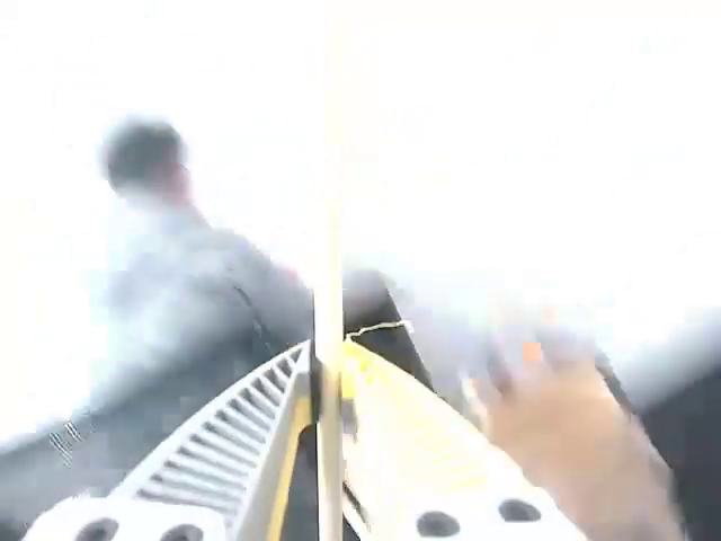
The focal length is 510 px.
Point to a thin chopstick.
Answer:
(328, 249)

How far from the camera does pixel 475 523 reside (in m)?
0.071

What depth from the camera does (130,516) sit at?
7.0 cm
